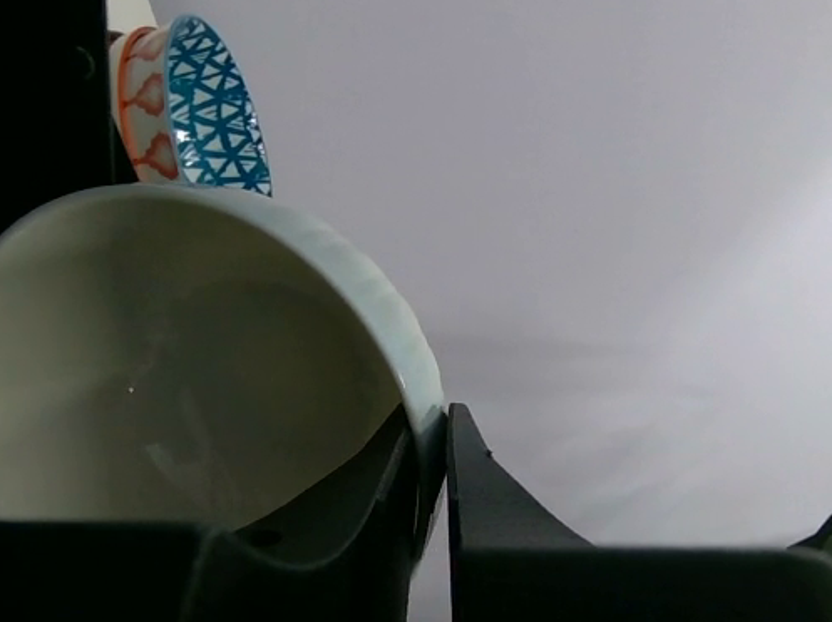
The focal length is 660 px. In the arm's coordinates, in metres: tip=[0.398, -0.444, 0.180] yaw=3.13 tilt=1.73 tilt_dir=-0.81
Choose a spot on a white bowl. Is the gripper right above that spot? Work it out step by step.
White bowl: pixel (174, 353)
Spot straight below the gripper: (43, 495)
Gap right in the image: about -0.025 m, after correcting for the viewing angle (in raw pixels, the point is right of the landing spot)
Gap up in the image: about 0.014 m
Image right, in the arm's axes = (cos(yaw), sin(yaw)) = (cos(3.13), sin(3.13)) = (-1.000, 0.012)
Image up, in the arm's axes = (-sin(yaw), cos(yaw)) = (-0.012, -1.000)
Move = gap right * image right + gap up * image up = -0.025 * (-1.000, 0.012) + 0.014 * (-0.012, -1.000) = (0.025, -0.014) m
New position = tip + move = (0.398, -0.444) + (0.025, -0.014) = (0.423, -0.458) m
Length of the move = sqrt(0.025^2 + (-0.014)^2) = 0.029 m
Lined up (within 0.02 m)? 0.029 >= 0.02, so no
